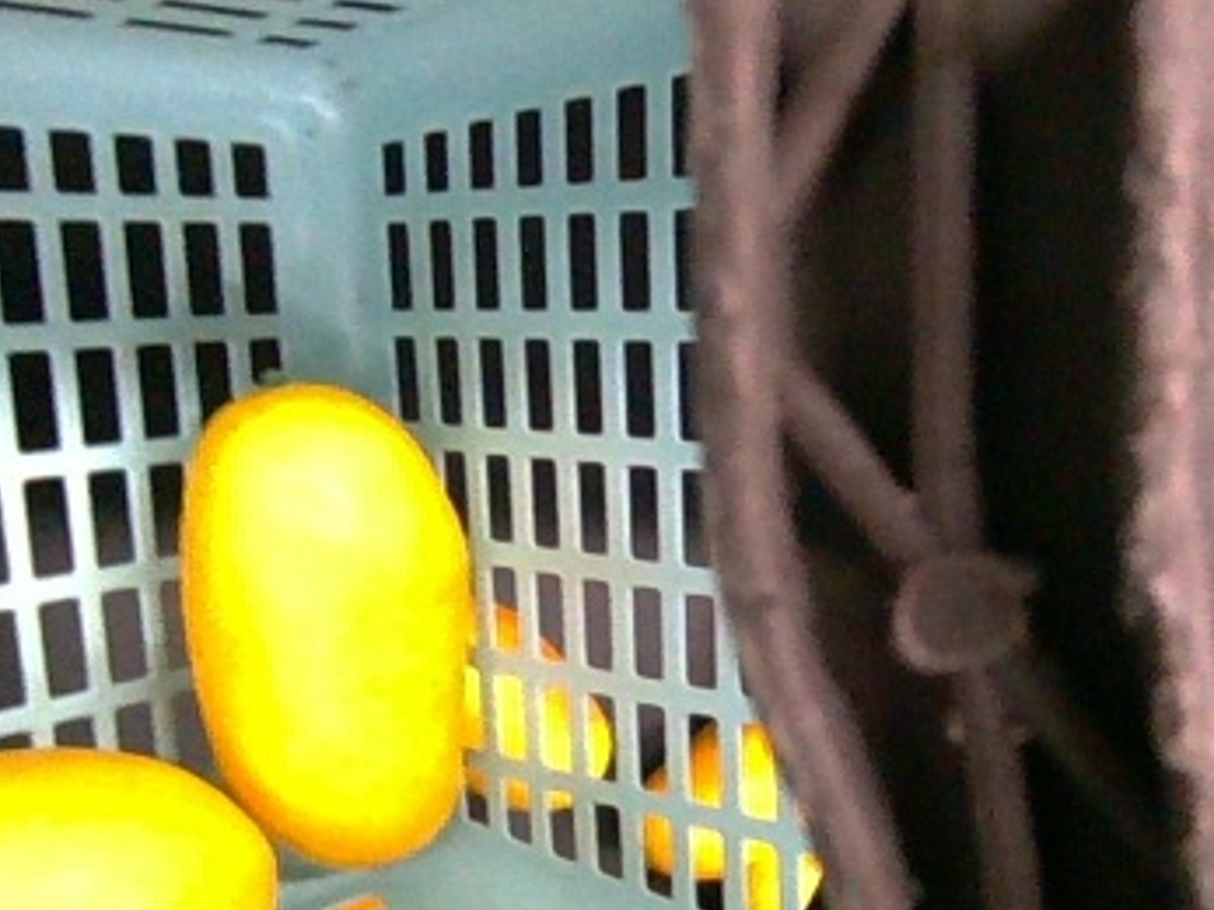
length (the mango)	0.10 metres
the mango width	0.06 metres
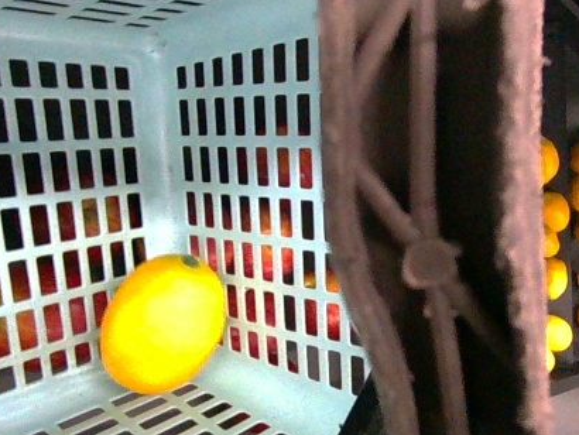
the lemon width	0.06 metres
